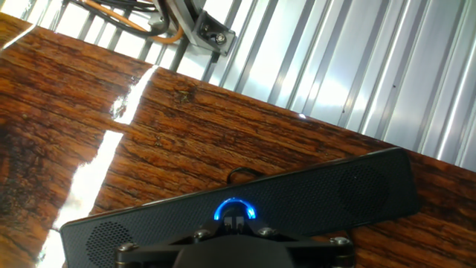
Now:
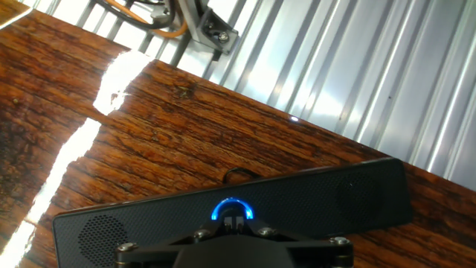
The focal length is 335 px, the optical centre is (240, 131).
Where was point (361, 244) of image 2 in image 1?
[370, 237]
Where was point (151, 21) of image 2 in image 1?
[149, 29]
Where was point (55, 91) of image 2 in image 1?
[61, 104]
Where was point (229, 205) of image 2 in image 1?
[231, 205]
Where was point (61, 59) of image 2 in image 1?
[65, 72]
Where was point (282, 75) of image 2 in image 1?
[282, 72]
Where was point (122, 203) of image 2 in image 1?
[125, 209]
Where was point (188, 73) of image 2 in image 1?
[188, 77]
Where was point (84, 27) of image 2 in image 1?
[85, 39]
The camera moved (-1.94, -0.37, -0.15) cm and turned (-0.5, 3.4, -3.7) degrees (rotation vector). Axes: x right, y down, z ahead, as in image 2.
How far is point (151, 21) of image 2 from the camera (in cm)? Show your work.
In image 1: (149, 29)
Lens distortion: small
Corrected for the turn = (149, 29) rotated by (0.5, -3.4, 3.7) degrees = (134, 18)
Parallax in x = 134 − 151 = -17 px
Pixels from centre = 134 − 240 = -106 px
Depth = (focal length × move right − pixels from centre × move ahead) ÷ parallax = (335 × (-1.94) − (-106) × (-0.15)) ÷ (-17) = (-649.9 − 15.9) ÷ (-17) = -665.8 ÷ (-17) = 39.2 cm
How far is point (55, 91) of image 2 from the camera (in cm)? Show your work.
In image 1: (61, 104)
Lens distortion: small
Corrected for the turn = (61, 104) rotated by (0.5, -3.4, 3.7) degrees = (37, 88)
Parallax in x = 37 − 55 = -18 px
Pixels from centre = 37 − 240 = -203 px
Depth = (focal length × move right − pixels from centre × move ahead) ÷ parallax = (335 × (-1.94) − (-203) × (-0.15)) ÷ (-18) = (-649.9 − 30.45) ÷ (-18) = -680.35 ÷ (-18) = 37.8 cm
